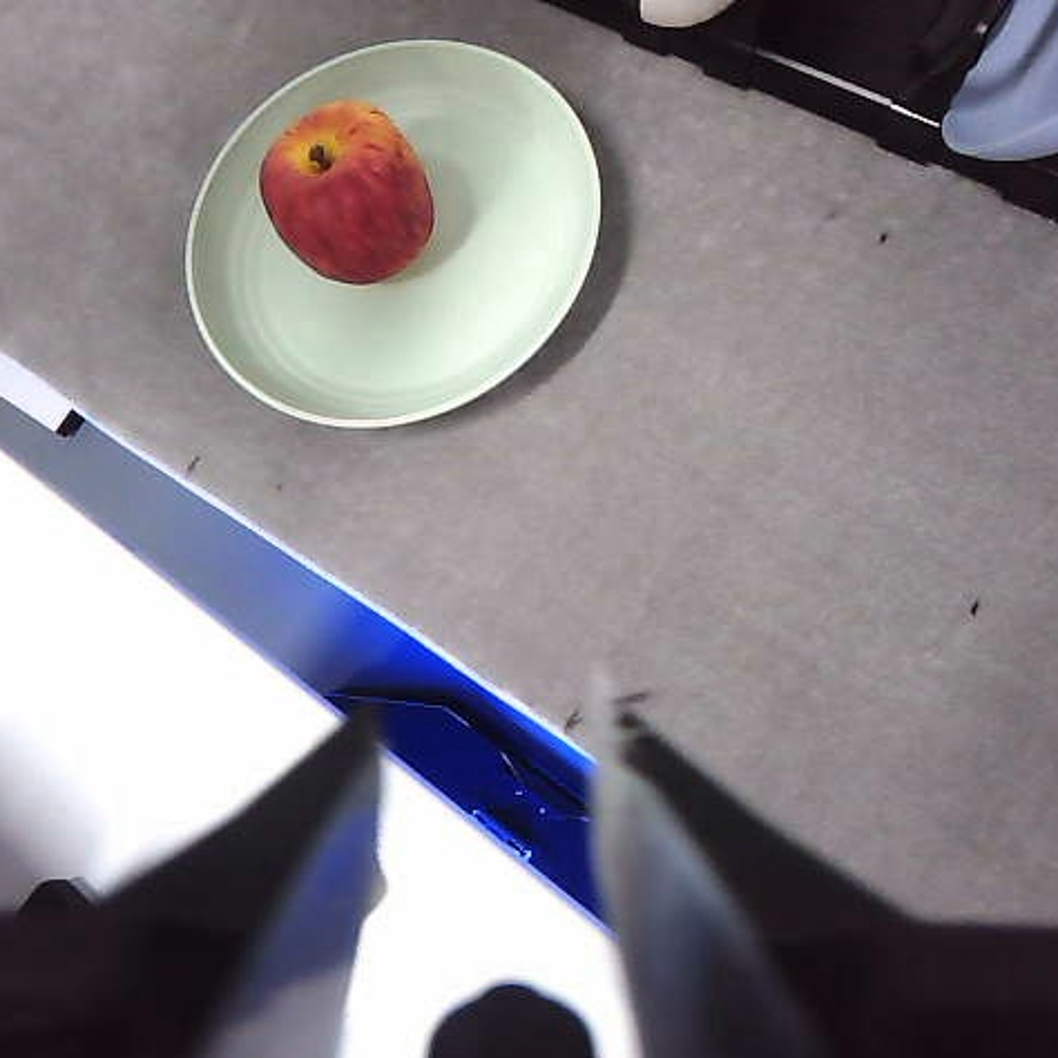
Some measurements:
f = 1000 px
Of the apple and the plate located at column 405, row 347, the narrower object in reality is the apple.
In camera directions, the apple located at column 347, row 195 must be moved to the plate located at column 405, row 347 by 2.0 centimeters right, 5.5 centimeters down and 4.6 centimeters forward.
